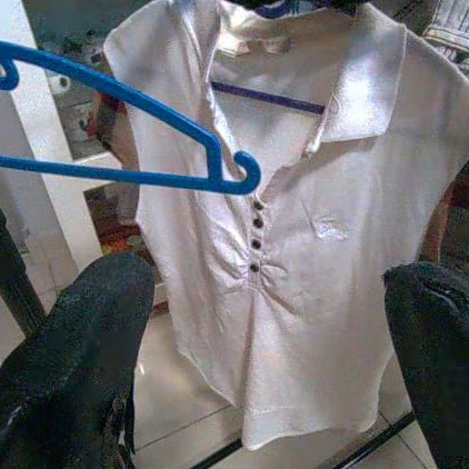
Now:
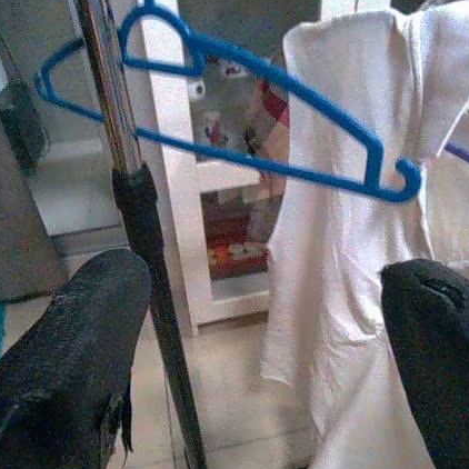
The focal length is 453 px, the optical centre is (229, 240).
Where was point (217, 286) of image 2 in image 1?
hidden
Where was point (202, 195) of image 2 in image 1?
[86, 193]
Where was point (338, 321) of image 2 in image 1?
[232, 307]
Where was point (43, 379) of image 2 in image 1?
on the gripper
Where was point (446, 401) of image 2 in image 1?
on the gripper
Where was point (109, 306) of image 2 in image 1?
on the gripper
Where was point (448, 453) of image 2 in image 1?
on the gripper
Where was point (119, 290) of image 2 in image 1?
on the gripper
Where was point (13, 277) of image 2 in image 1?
out of view
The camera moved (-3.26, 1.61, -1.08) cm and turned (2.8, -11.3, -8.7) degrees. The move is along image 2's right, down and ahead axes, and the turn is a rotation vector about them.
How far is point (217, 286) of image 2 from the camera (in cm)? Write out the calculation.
Same point in image 1: hidden, so can't triangulate
Estimated depth ≈ 109.0 cm
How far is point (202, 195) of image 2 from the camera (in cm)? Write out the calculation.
Same point in image 1: (86, 193)
Lens distortion: small
With the camera's turn undone = (86, 193) rotated by (-2.8, 11.3, 8.7) degrees = (186, 203)
Shift in x = 186 − 202 = -16 px
Pixels from centre = 186 − 229 = -43 px
Depth = (focal length × move right − pixels from centre × move ahead) ÷ shift = (453 × (-3.26) − (-43) × (-1.08)) ÷ (-16) = (-1476.78 − 46.44) ÷ (-16) = -1523.22 ÷ (-16) = 95.2 cm
